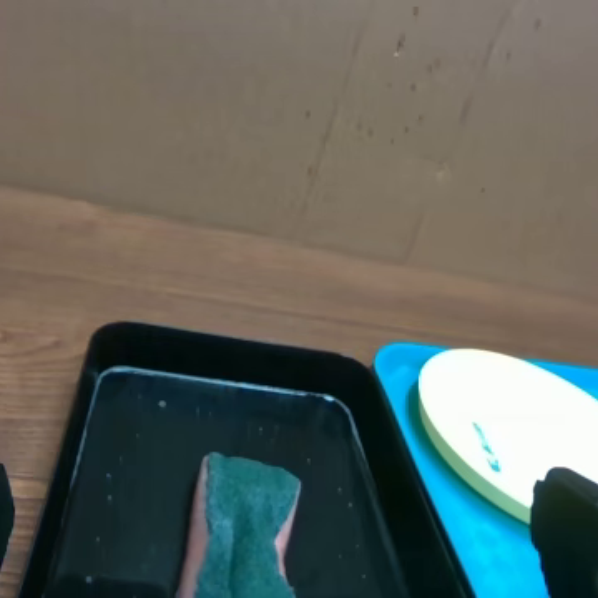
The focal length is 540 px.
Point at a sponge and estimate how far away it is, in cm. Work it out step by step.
Position in the image: (245, 505)
Edge pixels: (189, 525), (290, 531)
Apparent span = sqrt((290 - 189)**2 + (531 - 525)**2) = 101 px
True span ~ 4.9 cm
Distance from the camera = focal length * true span / apparent span = 540 * 4.9 / 101 = 26.2 cm
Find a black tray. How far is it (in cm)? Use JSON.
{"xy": [185, 392], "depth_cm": 34.9}
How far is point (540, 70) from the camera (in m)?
0.577
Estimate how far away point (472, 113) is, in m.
0.591
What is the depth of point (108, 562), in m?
0.242
